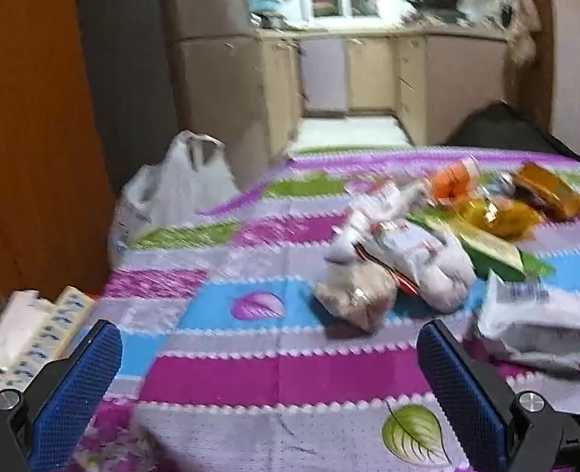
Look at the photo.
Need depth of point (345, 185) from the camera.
51.4 cm

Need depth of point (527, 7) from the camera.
112.7 cm

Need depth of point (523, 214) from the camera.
33.8 cm

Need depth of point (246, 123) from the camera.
127.9 cm

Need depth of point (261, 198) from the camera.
50.3 cm

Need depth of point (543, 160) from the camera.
56.0 cm

